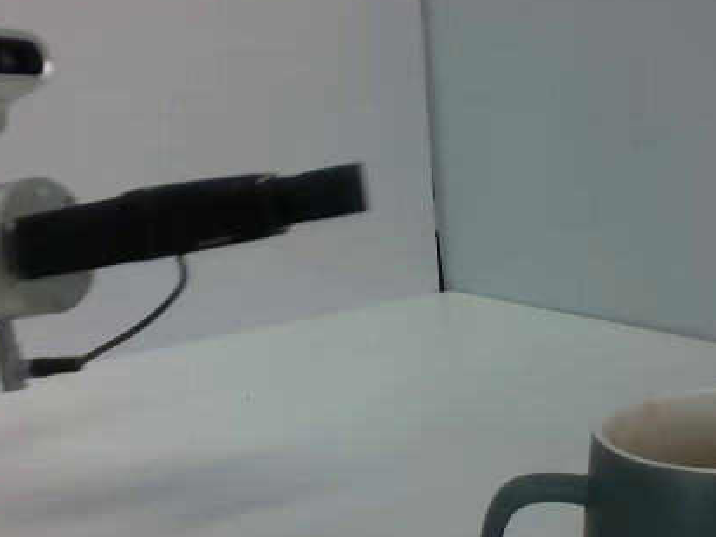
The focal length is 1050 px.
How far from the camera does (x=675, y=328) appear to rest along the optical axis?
2.526ft

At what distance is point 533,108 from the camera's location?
0.867m

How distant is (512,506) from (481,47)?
655 mm

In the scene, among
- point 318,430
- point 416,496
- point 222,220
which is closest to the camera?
point 222,220

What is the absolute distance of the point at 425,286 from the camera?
3.364 feet

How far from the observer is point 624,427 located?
0.327 metres

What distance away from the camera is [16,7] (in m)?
0.804

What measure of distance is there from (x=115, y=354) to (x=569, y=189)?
1.300 ft

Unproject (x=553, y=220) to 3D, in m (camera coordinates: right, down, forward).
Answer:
(0.163, -0.040, 0.869)

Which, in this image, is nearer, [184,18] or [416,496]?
[416,496]

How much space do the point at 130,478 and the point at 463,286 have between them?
0.487 metres

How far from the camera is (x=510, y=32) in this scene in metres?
0.874

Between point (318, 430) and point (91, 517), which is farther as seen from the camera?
point (318, 430)

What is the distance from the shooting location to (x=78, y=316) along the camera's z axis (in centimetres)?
85.8

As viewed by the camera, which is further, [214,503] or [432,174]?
[432,174]

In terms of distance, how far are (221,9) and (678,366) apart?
469 millimetres

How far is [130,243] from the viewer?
0.421 m

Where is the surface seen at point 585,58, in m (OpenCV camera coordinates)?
(0.174, -0.161, 0.802)

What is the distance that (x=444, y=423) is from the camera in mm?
623

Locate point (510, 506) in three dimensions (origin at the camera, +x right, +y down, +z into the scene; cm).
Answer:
(4.7, 7.3, 31.6)

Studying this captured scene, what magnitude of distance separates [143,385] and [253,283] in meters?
0.178

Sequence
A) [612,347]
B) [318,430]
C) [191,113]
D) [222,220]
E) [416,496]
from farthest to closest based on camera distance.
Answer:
[191,113] > [612,347] > [318,430] > [416,496] > [222,220]

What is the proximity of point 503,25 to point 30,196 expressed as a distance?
526 mm
